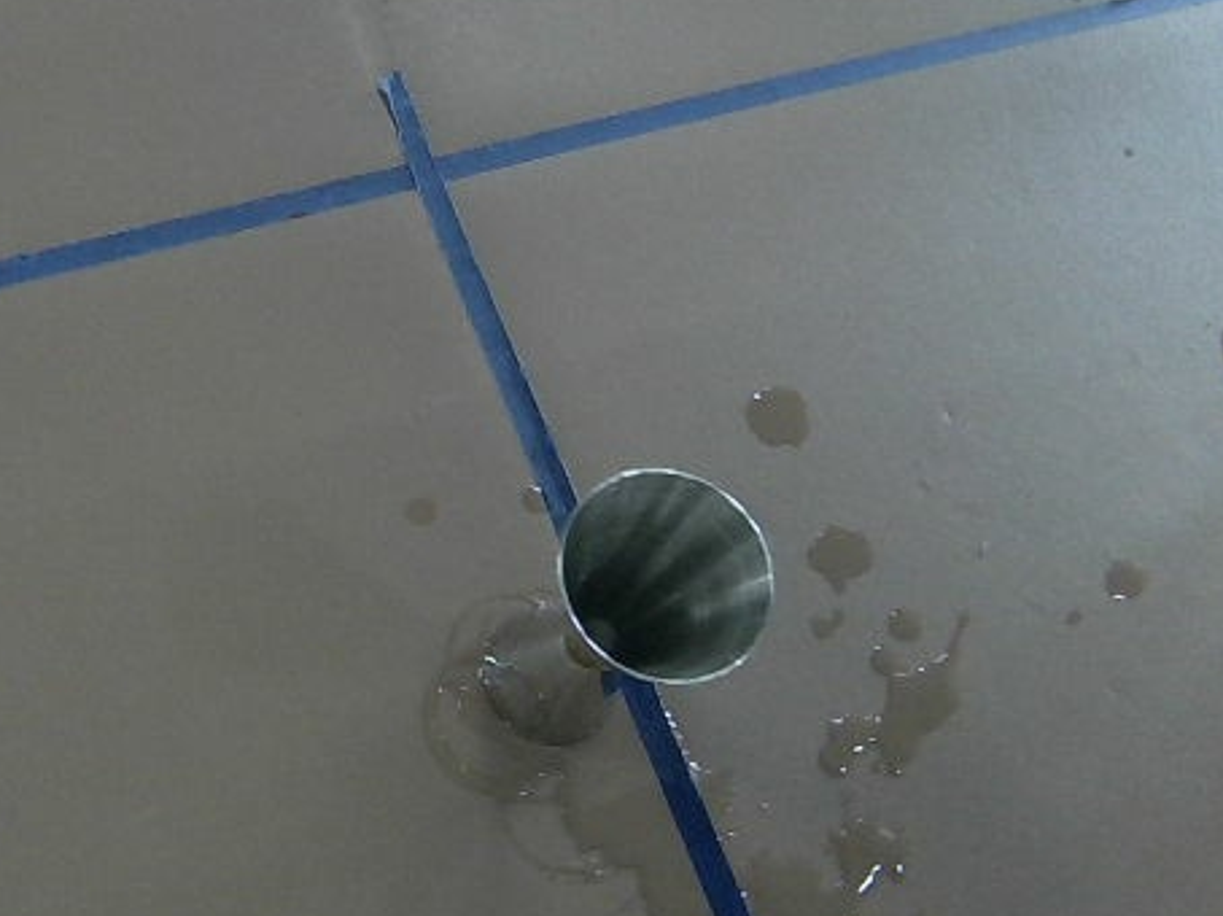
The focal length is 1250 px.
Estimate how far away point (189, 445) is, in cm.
38.4
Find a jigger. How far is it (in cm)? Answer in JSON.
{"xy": [685, 532], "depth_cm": 28.1}
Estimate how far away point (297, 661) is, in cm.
36.6
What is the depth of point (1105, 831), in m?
0.383
